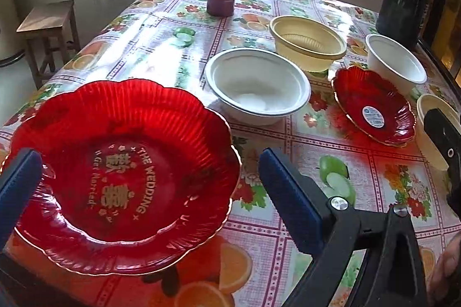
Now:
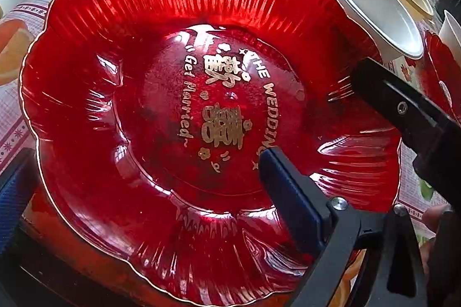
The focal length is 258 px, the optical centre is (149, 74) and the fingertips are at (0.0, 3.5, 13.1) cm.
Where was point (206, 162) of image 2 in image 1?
[103, 216]
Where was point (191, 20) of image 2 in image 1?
[101, 133]
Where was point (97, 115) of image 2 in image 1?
[41, 195]
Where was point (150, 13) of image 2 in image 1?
[73, 135]
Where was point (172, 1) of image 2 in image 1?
[86, 124]
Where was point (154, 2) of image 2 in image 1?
[75, 128]
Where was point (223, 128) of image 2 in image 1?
[115, 197]
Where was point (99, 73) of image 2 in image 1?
[43, 173]
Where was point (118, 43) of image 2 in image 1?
[54, 156]
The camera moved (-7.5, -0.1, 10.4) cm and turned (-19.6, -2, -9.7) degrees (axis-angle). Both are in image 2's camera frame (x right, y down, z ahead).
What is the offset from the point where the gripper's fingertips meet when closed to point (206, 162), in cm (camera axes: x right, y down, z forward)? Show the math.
Match in image 1: (103, 216)
Lens distortion: too large to triangulate
Depth by eye ≈ 12.1 cm
Right of the camera ≈ 2.8 cm
Down from the camera ≈ 4.4 cm
From the fingertips = (right, down, depth) − fingertips = (2.8, 4.4, 12.1) − (0.0, 3.5, 13.1) = (2.8, 0.9, -1.0) cm
Between the fingers? maybe
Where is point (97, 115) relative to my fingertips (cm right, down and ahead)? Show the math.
Match in image 1: (41, 195)
Lens distortion: too large to triangulate
Depth by eye ≈ 12.0 cm
Right of the camera = (x − centre x) × depth ÷ focal length = (97 − 149) × 12.0 ÷ 258 = -2.4 cm
Down from the camera = (y − centre y) × depth ÷ focal length = (115 − 74) × 12.0 ÷ 258 = 1.9 cm
From the fingertips = (right, down, depth) − fingertips = (-2.4, 1.9, 12.0) − (0.0, 3.5, 13.1) = (-2.4, -1.6, -1.1) cm
Between the fingers? maybe
